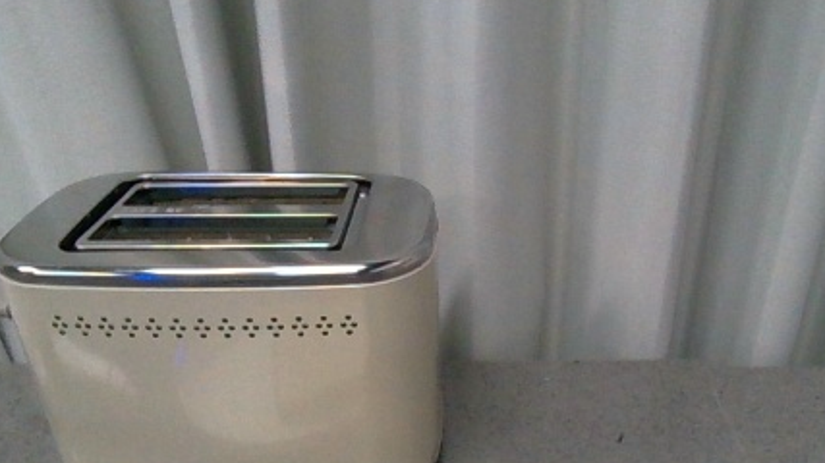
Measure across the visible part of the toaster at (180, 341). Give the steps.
Physical span ≈ 23.9 cm
Edges: (24, 346), (437, 334)
Span in the image = √((437 − 24)² + (346 − 334)²) = 413 px
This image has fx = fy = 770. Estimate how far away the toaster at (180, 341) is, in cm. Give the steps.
Depth = focal length × physical span / span in the image = 770 × 23.9 / 413 = 44.6 cm
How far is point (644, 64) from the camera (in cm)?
55.6
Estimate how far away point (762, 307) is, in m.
0.66
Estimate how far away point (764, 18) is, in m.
0.56
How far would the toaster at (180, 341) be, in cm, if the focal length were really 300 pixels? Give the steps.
Depth = focal length × physical span / span in the image = 300 × 23.9 / 413 = 17.4 cm
